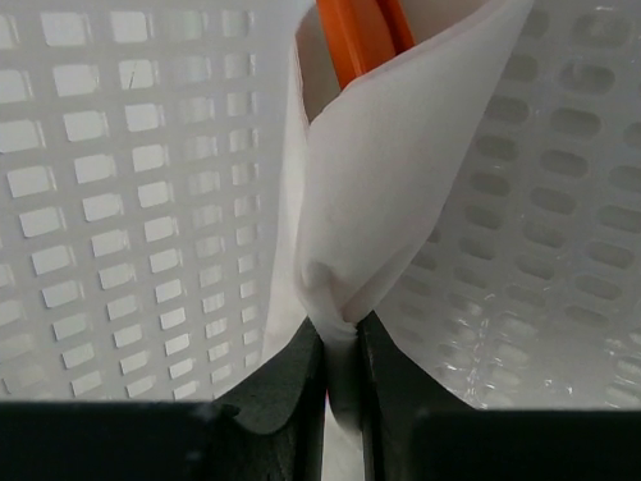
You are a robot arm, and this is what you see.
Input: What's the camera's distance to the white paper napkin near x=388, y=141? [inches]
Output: about 4 inches
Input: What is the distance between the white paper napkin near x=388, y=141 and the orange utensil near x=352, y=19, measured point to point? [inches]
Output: about 1 inch
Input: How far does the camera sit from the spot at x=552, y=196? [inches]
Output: about 5 inches
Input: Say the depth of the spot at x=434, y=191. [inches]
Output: about 4 inches
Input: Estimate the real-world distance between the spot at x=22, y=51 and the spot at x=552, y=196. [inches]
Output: about 5 inches
